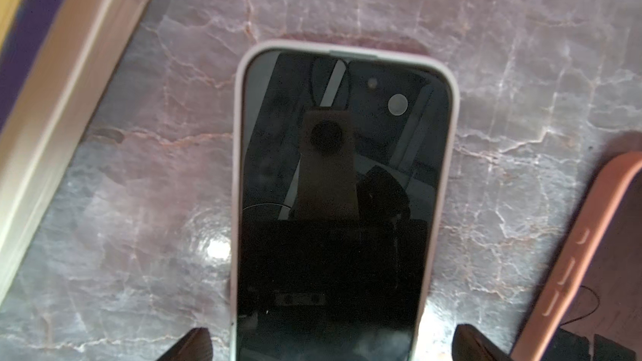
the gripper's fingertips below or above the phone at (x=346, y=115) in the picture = Below.
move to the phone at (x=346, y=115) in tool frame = Right: 0.5 cm; up: 7.0 cm; forward: 3.0 cm.
